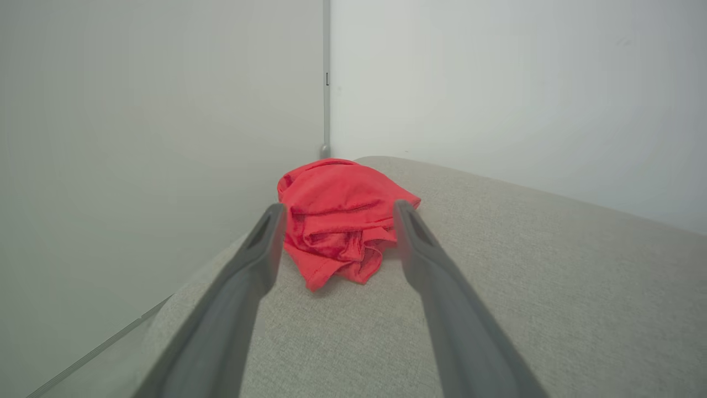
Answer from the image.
From the camera, how far is point (479,101), in inches? Tell me briefly. Answer: About 25.3 inches.
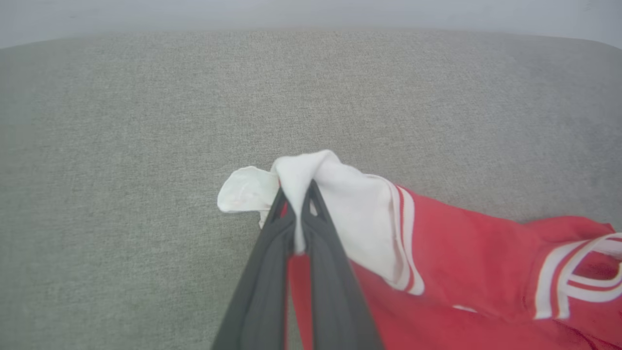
From the camera, how far is point (323,77), in inches? Tell me briefly. Answer: About 9.9 inches.
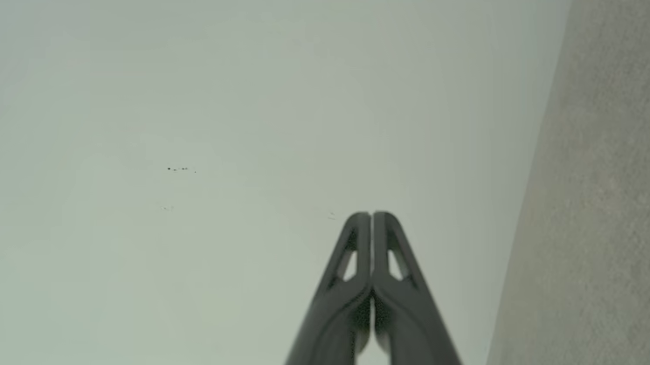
From the camera, how far is point (201,277), in inches? Tell me briefly. Answer: About 33.7 inches.
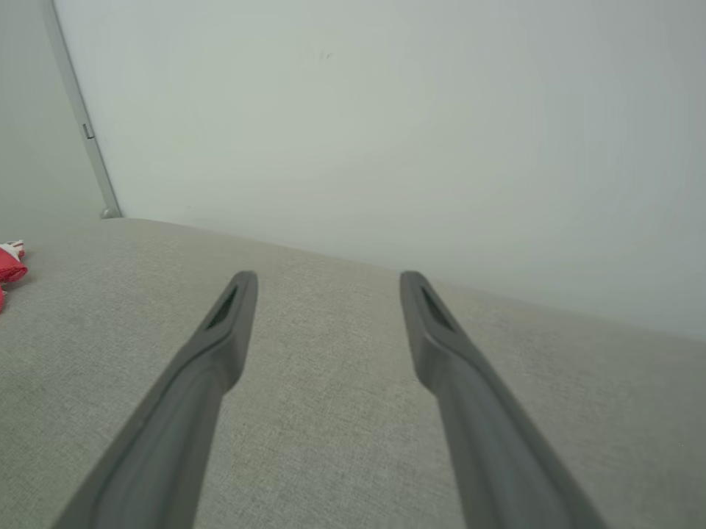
From the camera, how far is point (652,408), in inches? Tell me briefly. Answer: About 11.6 inches.
